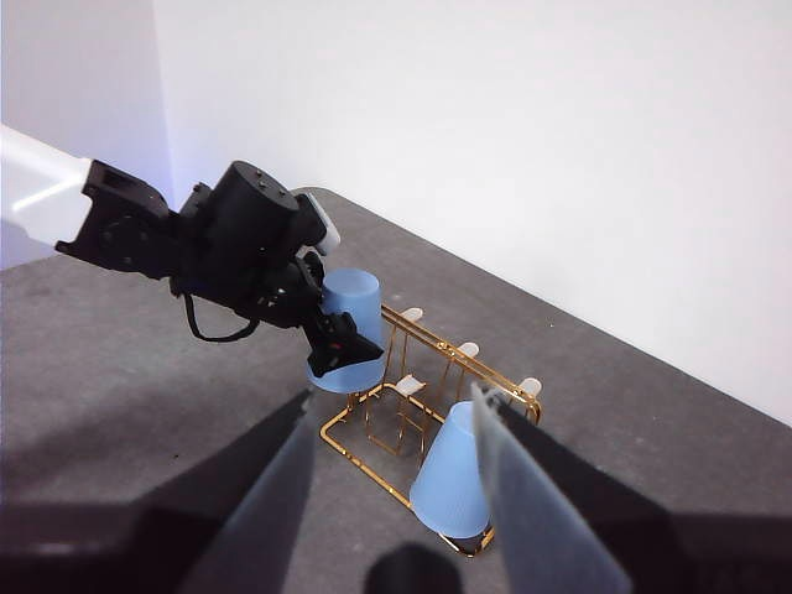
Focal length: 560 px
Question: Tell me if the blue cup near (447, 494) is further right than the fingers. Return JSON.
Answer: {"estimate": true}

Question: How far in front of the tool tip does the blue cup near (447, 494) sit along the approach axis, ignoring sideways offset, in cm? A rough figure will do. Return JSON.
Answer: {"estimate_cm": 30}

